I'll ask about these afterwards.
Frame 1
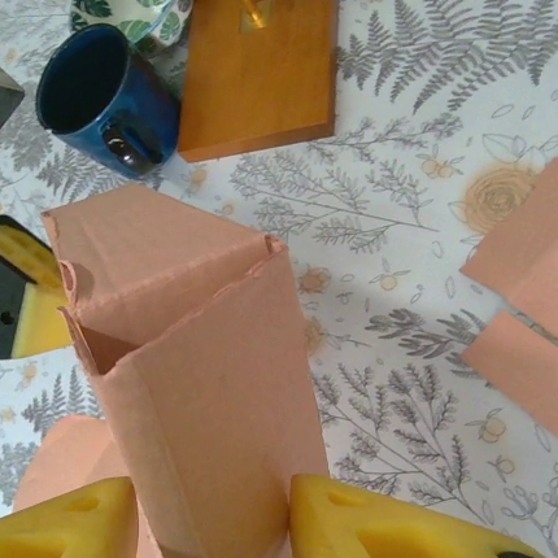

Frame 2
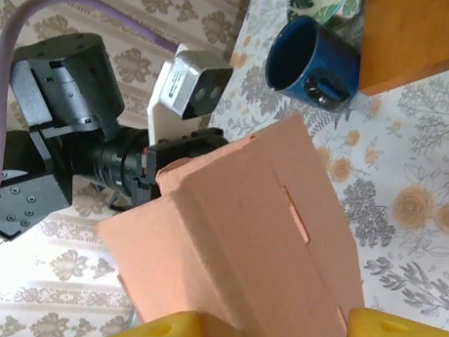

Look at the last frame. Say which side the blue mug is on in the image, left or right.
right

